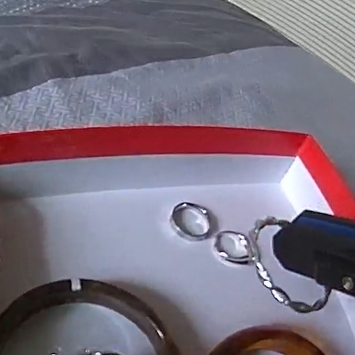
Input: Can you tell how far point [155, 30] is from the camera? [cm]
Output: About 37.6 cm
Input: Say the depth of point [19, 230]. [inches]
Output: About 6.5 in
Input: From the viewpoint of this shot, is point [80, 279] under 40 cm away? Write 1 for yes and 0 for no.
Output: 1
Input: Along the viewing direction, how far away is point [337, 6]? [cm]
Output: About 101.6 cm
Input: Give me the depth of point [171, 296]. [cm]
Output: About 16.9 cm
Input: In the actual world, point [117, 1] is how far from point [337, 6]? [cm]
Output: About 83.3 cm
